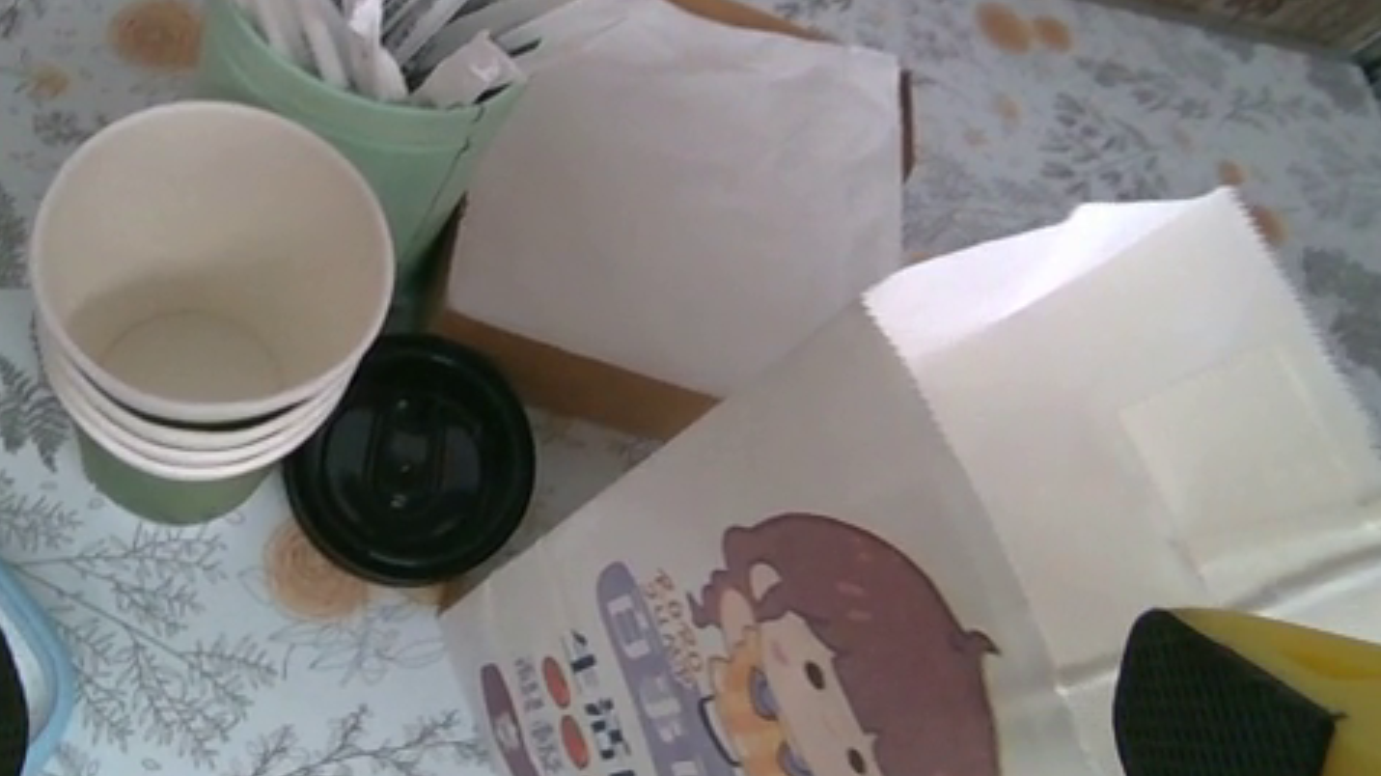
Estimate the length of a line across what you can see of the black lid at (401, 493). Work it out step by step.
Actual size ≈ 9.1 cm
Edge pixels: (342, 570), (497, 371)
Size in the image = √((497 - 342)² + (570 - 371)²) = 252 px
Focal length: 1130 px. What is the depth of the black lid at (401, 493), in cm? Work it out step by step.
Distance = focal length · actual size / size in the image = 1130 · 9.1 / 252 = 40.8 cm
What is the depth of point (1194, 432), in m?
0.253
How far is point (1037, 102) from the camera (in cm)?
67.8
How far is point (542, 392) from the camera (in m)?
0.451
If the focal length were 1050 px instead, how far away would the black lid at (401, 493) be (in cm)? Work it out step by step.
Distance = focal length · actual size / size in the image = 1050 · 9.1 / 252 = 37.9 cm
